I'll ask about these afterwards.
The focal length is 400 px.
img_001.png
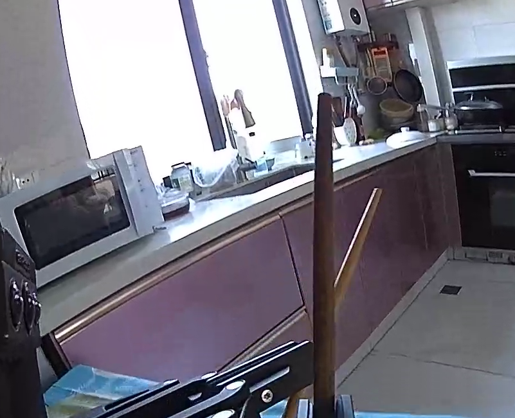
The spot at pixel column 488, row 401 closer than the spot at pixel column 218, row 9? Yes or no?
yes

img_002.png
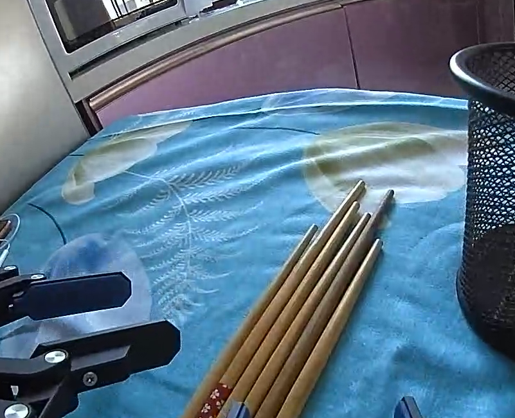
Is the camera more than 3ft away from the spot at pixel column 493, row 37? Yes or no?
yes

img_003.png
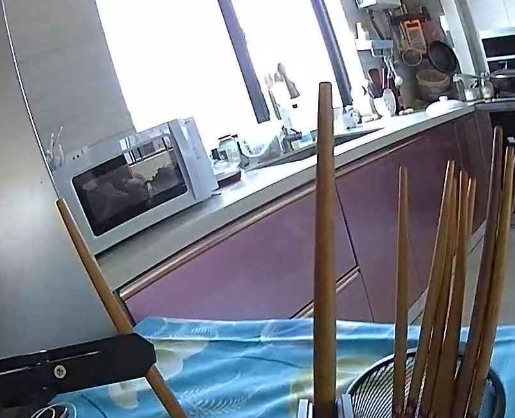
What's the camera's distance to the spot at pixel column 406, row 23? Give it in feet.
8.2ft

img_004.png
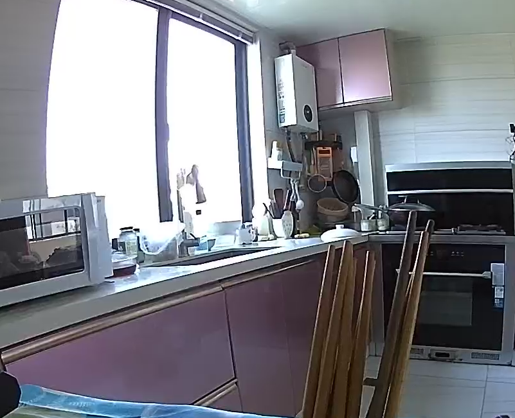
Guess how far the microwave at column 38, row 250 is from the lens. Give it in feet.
3.0ft

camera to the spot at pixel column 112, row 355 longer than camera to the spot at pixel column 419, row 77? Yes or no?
no

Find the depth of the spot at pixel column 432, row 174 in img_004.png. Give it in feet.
8.5ft

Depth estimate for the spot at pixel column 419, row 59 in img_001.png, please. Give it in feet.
8.3ft

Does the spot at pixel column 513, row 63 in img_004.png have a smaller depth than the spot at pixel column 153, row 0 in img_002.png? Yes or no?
no

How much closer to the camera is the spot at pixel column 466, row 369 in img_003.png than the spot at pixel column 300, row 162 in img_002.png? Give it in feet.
0.3ft

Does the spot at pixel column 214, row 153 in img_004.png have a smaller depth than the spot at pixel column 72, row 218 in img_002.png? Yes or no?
no

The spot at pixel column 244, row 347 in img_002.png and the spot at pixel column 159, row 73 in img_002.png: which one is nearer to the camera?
the spot at pixel column 244, row 347 in img_002.png

